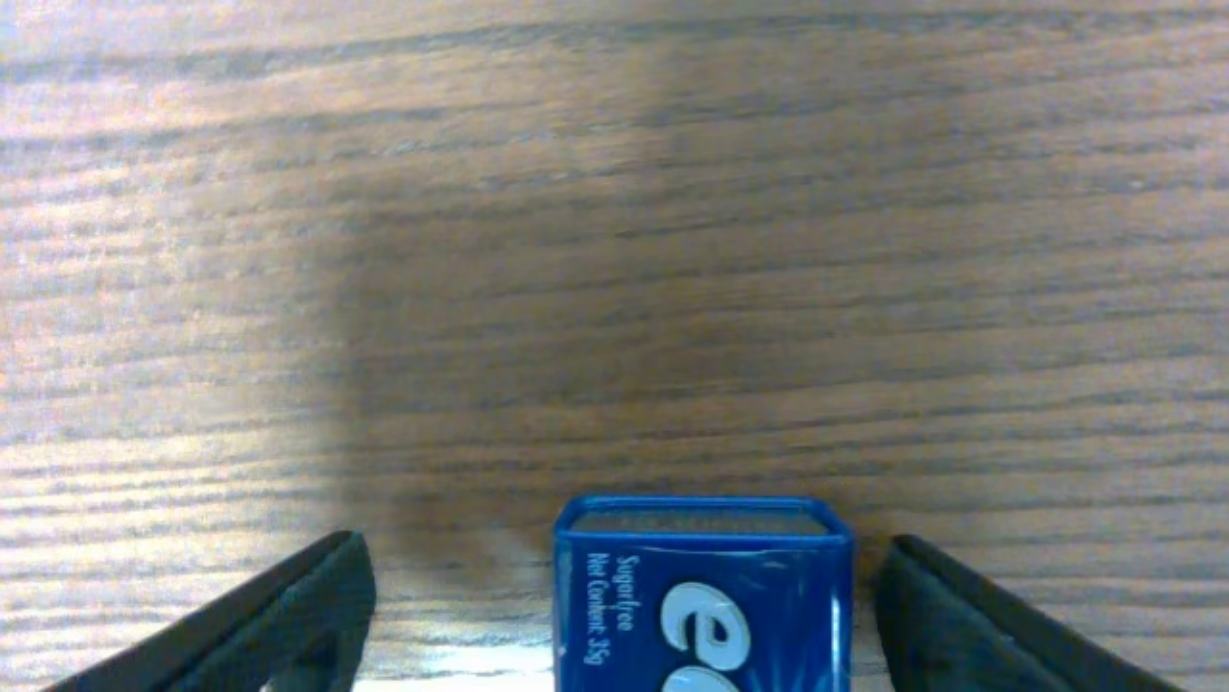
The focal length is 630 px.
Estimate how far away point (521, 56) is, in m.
0.10
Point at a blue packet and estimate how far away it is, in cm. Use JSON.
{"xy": [705, 579], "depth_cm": 7.8}
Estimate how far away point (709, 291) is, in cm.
10.0
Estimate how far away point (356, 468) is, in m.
0.11
